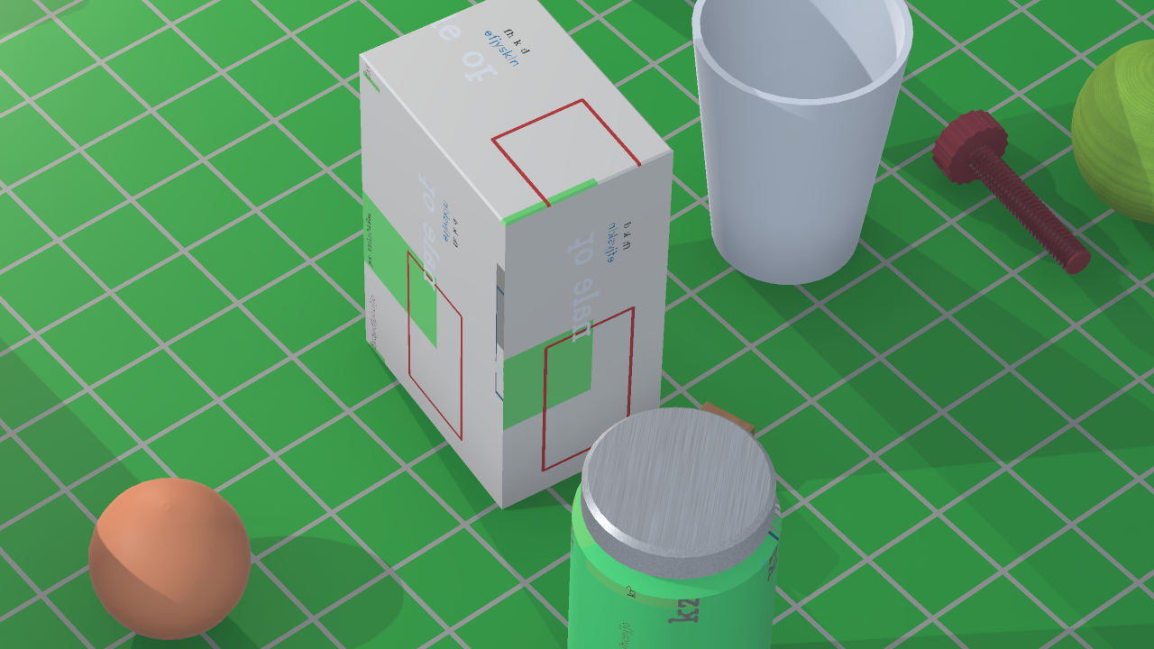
Query: depth of the bolt at (982, 160)
(Unit: feet) Answer in a sentence.
Result: The bolt at (982, 160) sits about 5.3 feet away.
Query: depth of the ball at (169, 558)
(Unit: feet) Answer in a sentence.
Result: The ball at (169, 558) sits about 4.7 feet away.
Query: depth of the cup at (794, 149)
(Unit: feet) Answer in a sentence.
Result: The cup at (794, 149) sits about 5.0 feet away.
Query: depth of pixel (745, 605)
(Unit: feet) Answer in a sentence.
Result: Pixel (745, 605) sits about 4.5 feet away.
Query: depth of pixel (63, 124)
(Unit: feet) Answer in a sentence.
Result: Pixel (63, 124) sits about 5.4 feet away.
Query: depth of pixel (453, 311)
(Unit: feet) Answer in a sentence.
Result: Pixel (453, 311) sits about 4.9 feet away.
Query: At what distance from the camera does the box at (512, 240) appear? (Unit: feet) Answer in a sentence.
Result: Its depth is about 4.7 feet.
Query: Could you estimate how far pixel (790, 452) is from the camera? (Unit: feet) Answer in a sentence.
Result: It's roughly 5.1 feet from the lens.
